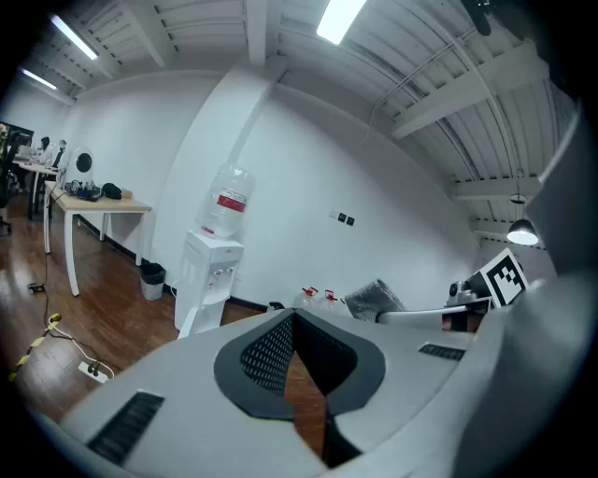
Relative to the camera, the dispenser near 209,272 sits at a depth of 0.72 meters.
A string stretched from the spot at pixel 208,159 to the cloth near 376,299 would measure 1.44 meters.
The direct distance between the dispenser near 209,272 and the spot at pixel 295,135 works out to 1.53 meters.
